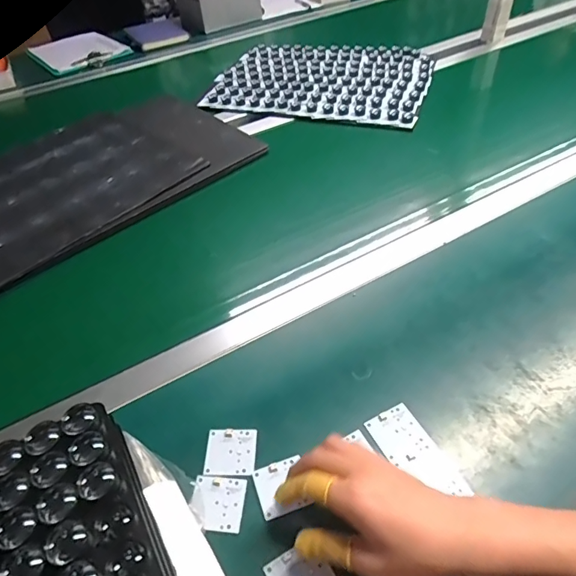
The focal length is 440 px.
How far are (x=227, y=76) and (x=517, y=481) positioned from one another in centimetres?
95.9

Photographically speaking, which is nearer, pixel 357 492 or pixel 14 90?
pixel 357 492

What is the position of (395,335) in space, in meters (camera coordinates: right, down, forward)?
(0.120, 0.053, 0.497)

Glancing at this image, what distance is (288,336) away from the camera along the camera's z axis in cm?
51.0

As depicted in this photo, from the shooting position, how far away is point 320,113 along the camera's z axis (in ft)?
2.808

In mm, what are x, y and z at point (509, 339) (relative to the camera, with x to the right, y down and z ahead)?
(247, 57, 498)

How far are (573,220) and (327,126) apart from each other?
45.6cm

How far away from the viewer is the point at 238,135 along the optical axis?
0.828m

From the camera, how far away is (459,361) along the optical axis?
48.1 cm

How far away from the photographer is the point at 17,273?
1.991ft

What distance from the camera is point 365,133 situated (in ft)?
2.728

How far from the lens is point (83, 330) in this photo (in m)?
0.744

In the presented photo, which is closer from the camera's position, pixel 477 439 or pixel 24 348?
pixel 477 439

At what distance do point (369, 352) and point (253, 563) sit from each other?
0.747 ft

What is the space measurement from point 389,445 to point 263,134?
62.7 cm

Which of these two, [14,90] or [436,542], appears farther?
[14,90]

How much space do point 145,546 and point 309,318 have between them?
12.12 inches

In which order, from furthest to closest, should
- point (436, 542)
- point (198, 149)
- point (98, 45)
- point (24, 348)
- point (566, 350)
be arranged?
1. point (98, 45)
2. point (198, 149)
3. point (24, 348)
4. point (566, 350)
5. point (436, 542)

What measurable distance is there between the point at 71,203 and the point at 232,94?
43.2cm

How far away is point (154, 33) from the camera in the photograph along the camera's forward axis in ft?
4.085

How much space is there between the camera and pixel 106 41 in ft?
4.136

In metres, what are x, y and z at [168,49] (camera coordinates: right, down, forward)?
(-0.328, -0.656, 1.198)

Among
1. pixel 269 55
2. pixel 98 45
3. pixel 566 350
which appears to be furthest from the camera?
pixel 98 45
